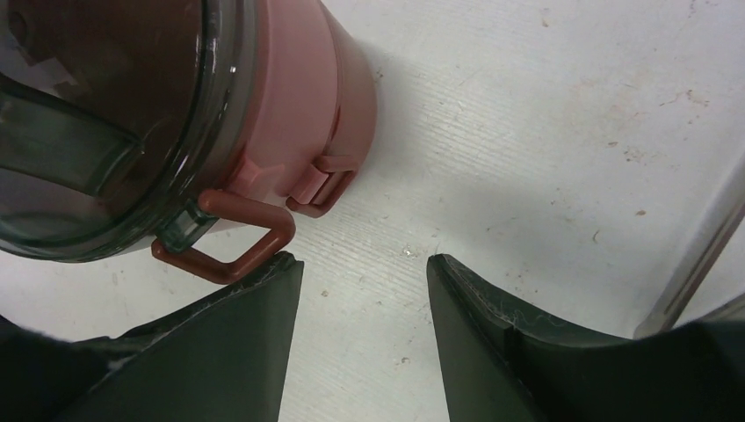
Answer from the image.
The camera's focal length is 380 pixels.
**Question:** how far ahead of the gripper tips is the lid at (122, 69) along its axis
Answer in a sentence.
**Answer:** For the fingertips to be even with the lid at (122, 69), the arm must advance 0.6 in.

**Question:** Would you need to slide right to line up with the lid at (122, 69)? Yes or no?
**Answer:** No.

